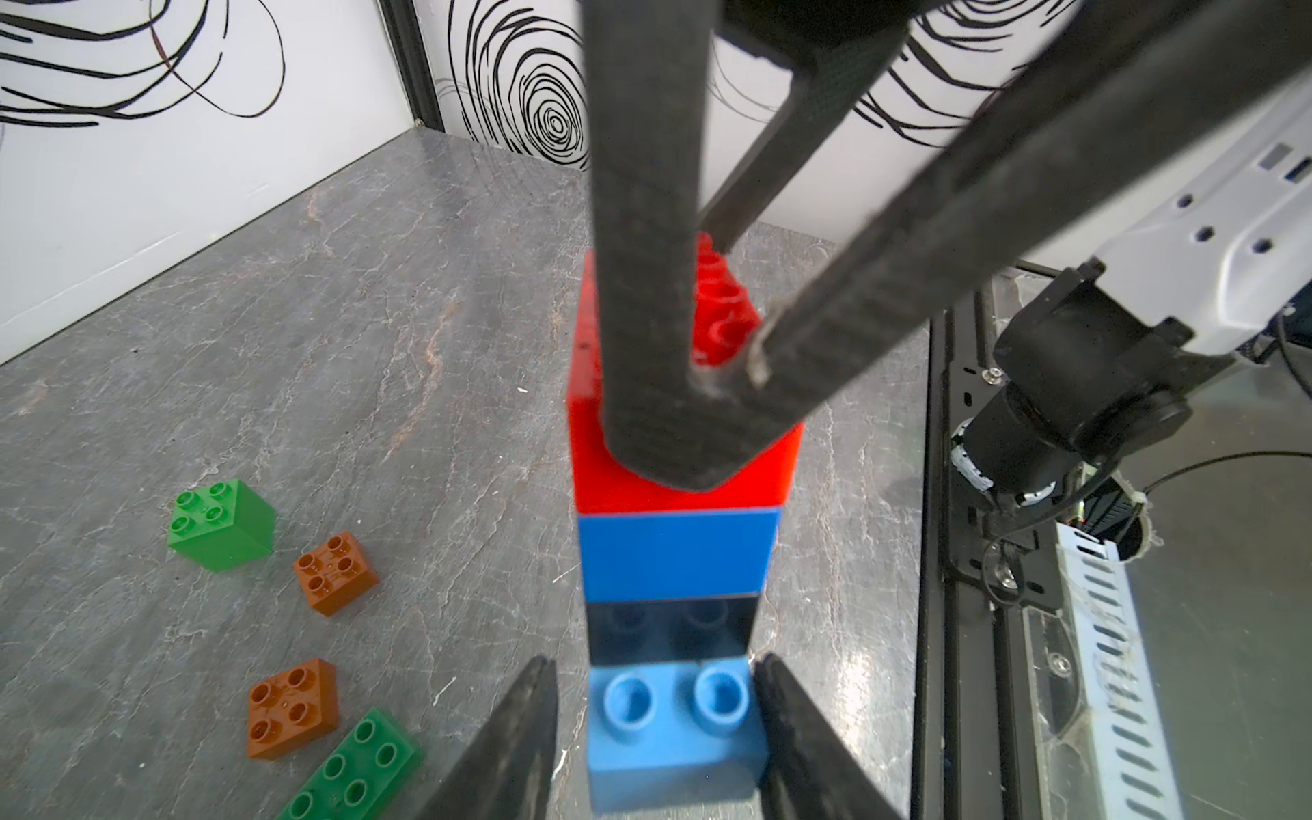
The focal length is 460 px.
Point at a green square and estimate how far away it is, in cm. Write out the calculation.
Pixel: (221, 525)
Endpoints: (210, 486), (231, 567)
Apparent span = √((231 - 210)² + (567 - 486)²) = 84 px
Physical span ≈ 5.0 cm
Depth = focal length · physical span / apparent span = 460 · 5.0 / 84 = 27.4 cm
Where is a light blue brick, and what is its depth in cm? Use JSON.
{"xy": [676, 730], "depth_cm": 8.1}
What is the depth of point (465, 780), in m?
0.063
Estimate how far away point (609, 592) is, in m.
0.077
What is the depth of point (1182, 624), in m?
0.292
